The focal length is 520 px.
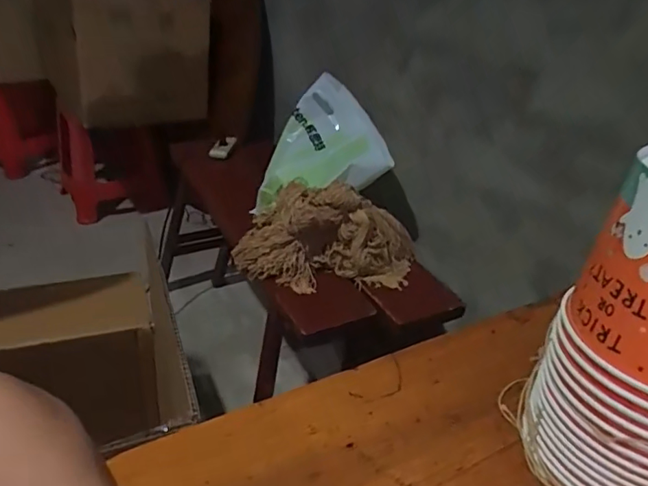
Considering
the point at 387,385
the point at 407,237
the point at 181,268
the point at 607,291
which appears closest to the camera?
the point at 607,291

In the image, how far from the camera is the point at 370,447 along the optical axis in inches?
18.28

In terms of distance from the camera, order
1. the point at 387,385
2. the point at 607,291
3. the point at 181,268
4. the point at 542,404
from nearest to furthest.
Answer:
the point at 607,291 < the point at 542,404 < the point at 387,385 < the point at 181,268

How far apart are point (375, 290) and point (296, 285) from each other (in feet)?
0.516

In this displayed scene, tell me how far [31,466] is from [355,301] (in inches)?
30.09

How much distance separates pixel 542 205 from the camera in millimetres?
1020

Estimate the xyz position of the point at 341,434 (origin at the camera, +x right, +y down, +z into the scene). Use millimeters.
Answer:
(16, 174, 474)

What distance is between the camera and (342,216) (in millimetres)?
1029

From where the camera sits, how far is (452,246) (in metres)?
1.214

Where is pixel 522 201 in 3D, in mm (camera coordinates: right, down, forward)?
(398, -83, 1045)

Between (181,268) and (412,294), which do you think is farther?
(181,268)

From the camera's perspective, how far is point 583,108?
2.831 ft

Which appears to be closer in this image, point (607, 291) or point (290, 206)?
point (607, 291)

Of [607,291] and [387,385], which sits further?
[387,385]

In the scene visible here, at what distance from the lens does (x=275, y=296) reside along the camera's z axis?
3.450 feet

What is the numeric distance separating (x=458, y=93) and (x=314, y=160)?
1.580 feet

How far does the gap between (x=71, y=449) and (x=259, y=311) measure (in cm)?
143.7

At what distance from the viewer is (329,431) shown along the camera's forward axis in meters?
0.476

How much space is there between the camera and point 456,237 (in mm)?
1193

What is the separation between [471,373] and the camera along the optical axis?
554 millimetres

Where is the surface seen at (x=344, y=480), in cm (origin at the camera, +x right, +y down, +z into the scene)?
(1.7, 19.8, 43.4)

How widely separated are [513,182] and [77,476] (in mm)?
951

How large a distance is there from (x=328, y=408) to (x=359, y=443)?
1.85 inches
